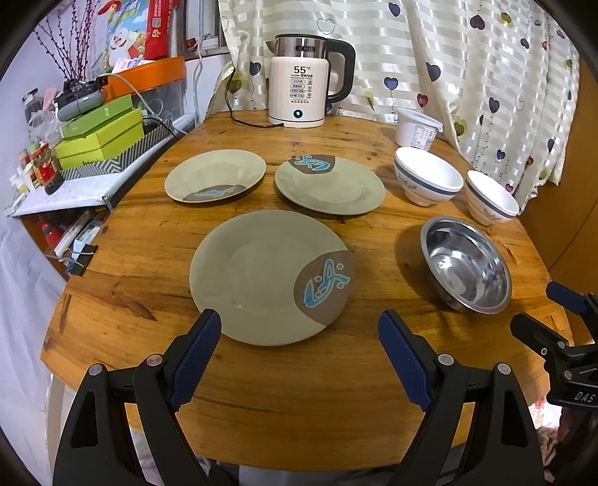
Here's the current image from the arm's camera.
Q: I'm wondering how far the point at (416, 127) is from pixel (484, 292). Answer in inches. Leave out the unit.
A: 15.2
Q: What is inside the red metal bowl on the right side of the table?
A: The metal bowl is silver, not red, and looks empty.
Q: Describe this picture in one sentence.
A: Black robot grippers with blue pads reach over a wooden table holding plates, bowls and an electric kettle, with a patterned curtain behind.
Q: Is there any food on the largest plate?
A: No, it's empty.
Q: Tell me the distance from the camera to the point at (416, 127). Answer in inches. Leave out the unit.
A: 16.0
